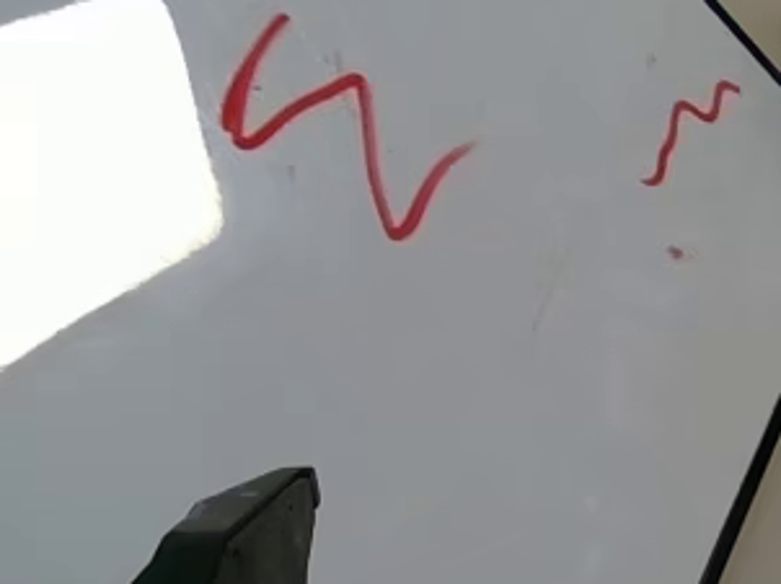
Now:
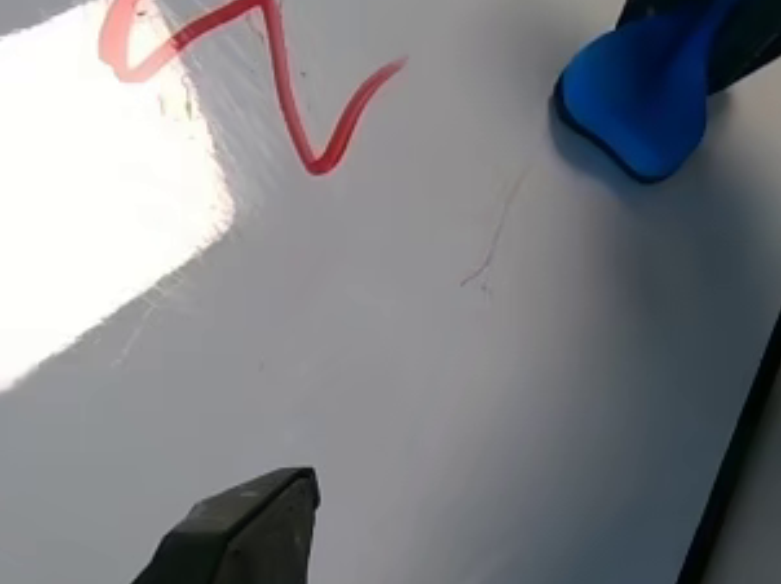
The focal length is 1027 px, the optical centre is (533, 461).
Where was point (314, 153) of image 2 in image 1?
[394, 221]
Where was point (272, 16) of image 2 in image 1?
[365, 97]
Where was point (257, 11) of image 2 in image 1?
[352, 92]
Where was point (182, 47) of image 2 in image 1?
[289, 120]
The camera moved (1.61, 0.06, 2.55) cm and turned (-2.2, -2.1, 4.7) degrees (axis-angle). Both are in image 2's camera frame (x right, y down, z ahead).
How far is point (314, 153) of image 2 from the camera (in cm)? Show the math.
In image 1: (394, 221)
Lens distortion: small
Without the rotation = (394, 221) rotated by (2.2, 2.1, -4.7) degrees = (410, 191)
Shift in x = 410 - 314 = 96 px
Pixels from centre = 410 - 533 = -123 px
Depth = (focal length * move right - pixels from centre * move ahead) / shift = (1027 * 1.61 - (-123) * 2.55) / 96 = (1653.47 - (-313.65)) / 96 = 1967.12 / 96 = 20.5 cm
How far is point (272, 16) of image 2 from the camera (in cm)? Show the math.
In image 1: (365, 97)
Lens distortion: small
Without the rotation = (365, 97) rotated by (2.2, 2.1, -4.7) degrees = (370, 68)
Shift in x = 370 - 272 = 98 px
Pixels from centre = 370 - 533 = -163 px
Depth = (focal length * move right - pixels from centre * move ahead) / shift = (1027 * 1.61 - (-163) * 2.55) / 98 = (1653.47 - (-415.65)) / 98 = 2069.12 / 98 = 21.1 cm
